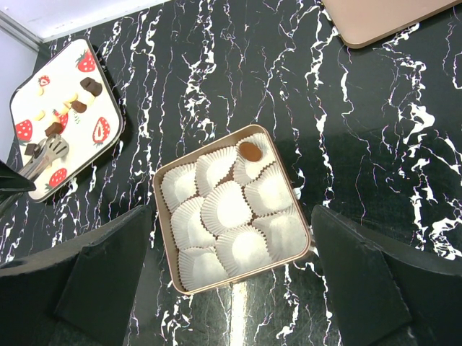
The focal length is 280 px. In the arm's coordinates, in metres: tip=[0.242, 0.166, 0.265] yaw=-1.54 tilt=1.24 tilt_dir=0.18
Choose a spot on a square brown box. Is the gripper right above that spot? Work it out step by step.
Square brown box: at (229, 140)
Spot straight below the gripper: (303, 248)
Error right in the image ≈ -0.089 m
Error up in the image ≈ 0.155 m
Image right, in the arm's axes = (cos(yaw), sin(yaw)) = (cos(-1.54), sin(-1.54)) = (0.031, -1.000)
Image up, in the arm's axes = (-sin(yaw), cos(yaw)) = (1.000, 0.031)
Move = error right × image right + error up × image up = -0.089 × (0.031, -1.000) + 0.155 × (1.000, 0.031) = (0.152, 0.094) m
Target = tip + move = (0.242, 0.166) + (0.152, 0.094) = (0.394, 0.260) m
Distance to move = √(0.152² + 0.094²) = 0.179 m
Lined up (within 0.02 m)? 0.179 ≥ 0.02, so no
